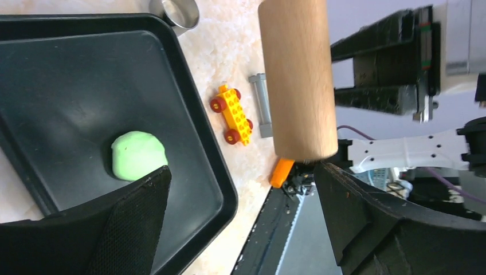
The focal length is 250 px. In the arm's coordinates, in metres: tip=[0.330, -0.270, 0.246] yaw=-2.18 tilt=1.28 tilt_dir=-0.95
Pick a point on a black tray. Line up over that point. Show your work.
Black tray: at (97, 83)
Going straight down, the gripper lands at: (106, 184)
Gap right in the picture ≈ -0.030 m
Gap up in the picture ≈ 0.122 m
Picture right, in the arm's axes = (cos(yaw), sin(yaw)) = (cos(-2.18), sin(-2.18)) = (-0.572, -0.820)
Picture up, in the arm's axes = (-sin(yaw), cos(yaw)) = (0.820, -0.572)
Move = gap right × picture right + gap up × picture up = -0.030 × (-0.572, -0.820) + 0.122 × (0.820, -0.572) = (0.117, -0.045) m
Target = tip + move = (0.330, -0.270) + (0.117, -0.045) = (0.447, -0.315) m
Length of the move = √(0.117² + (-0.045)²) = 0.125 m
Lined up already (within 0.02 m)? 0.125 ≥ 0.02, so no
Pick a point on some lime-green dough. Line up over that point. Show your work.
Lime-green dough: at (138, 150)
Going straight down, the gripper lands at: (106, 184)
Gap right in the picture ≈ 0.023 m
Gap up in the picture ≈ 0.043 m
Picture right, in the arm's axes = (cos(yaw), sin(yaw)) = (cos(-2.18), sin(-2.18)) = (-0.572, -0.820)
Picture up, in the arm's axes = (-sin(yaw), cos(yaw)) = (0.820, -0.572)
Move = gap right × picture right + gap up × picture up = 0.023 × (-0.572, -0.820) + 0.043 × (0.820, -0.572) = (0.022, -0.043) m
Target = tip + move = (0.330, -0.270) + (0.022, -0.043) = (0.352, -0.313) m
Length of the move = √(0.022² + (-0.043)²) = 0.048 m
Lined up already (within 0.02 m)? 0.048 ≥ 0.02, so no
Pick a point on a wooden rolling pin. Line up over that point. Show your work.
Wooden rolling pin: at (294, 30)
Going straight down, the gripper lands at: (106, 184)
Gap right in the picture ≈ -0.007 m (measured in the arm's xy plane; from this camera angle, the point appears right of the landing spot)
Gap up in the picture ≈ 0.073 m
Picture right, in the arm's axes = (cos(yaw), sin(yaw)) = (cos(-2.18), sin(-2.18)) = (-0.572, -0.820)
Picture up, in the arm's axes = (-sin(yaw), cos(yaw)) = (0.820, -0.572)
Move = gap right × picture right + gap up × picture up = -0.007 × (-0.572, -0.820) + 0.073 × (0.820, -0.572) = (0.064, -0.036) m
Target = tip + move = (0.330, -0.270) + (0.064, -0.036) = (0.394, -0.306) m
Length of the move = √(0.064² + (-0.036)²) = 0.073 m
Lined up already (within 0.02 m)? 0.073 ≥ 0.02, so no
